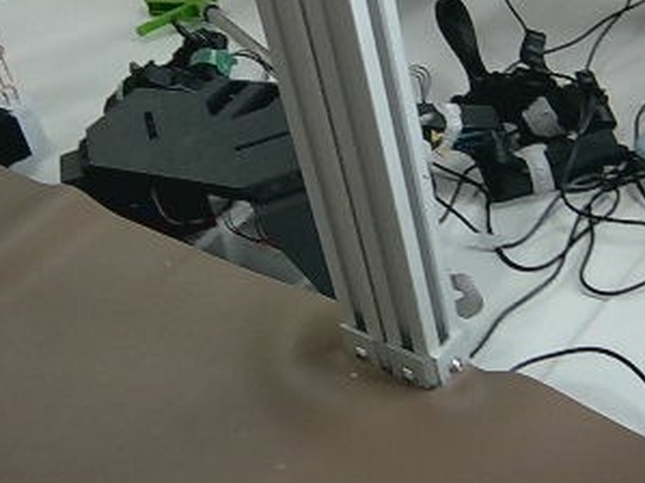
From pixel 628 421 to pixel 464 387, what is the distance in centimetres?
14.9

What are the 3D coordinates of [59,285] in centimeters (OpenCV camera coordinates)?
(-18.8, 3.1, 71.3)

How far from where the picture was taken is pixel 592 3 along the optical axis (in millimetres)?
1098

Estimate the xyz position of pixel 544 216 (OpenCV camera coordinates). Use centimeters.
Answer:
(18.1, -2.1, 81.9)

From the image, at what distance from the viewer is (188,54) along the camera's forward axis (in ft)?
3.262

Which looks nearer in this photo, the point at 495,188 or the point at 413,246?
the point at 413,246

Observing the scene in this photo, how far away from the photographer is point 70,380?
0.630 m

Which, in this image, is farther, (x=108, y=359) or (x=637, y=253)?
(x=637, y=253)

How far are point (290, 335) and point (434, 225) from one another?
5.88 inches

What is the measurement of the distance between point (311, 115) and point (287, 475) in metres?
0.189

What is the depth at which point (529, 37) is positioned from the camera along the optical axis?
2.965 feet

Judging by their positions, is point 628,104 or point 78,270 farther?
point 628,104

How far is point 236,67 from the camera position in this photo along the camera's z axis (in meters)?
1.019

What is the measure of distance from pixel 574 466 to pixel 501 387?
0.062 metres

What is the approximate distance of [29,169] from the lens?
3.527 ft

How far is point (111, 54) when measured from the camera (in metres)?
1.276

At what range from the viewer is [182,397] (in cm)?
59.4

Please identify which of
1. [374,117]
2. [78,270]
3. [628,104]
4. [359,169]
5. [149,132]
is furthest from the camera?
[628,104]

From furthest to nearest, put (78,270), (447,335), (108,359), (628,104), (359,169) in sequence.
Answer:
(628,104)
(78,270)
(108,359)
(447,335)
(359,169)

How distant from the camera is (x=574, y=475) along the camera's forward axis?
490 millimetres

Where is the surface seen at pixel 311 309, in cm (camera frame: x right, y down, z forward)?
(-0.7, 4.2, 62.6)

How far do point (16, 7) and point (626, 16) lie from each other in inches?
36.29

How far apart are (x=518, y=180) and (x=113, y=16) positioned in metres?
0.772
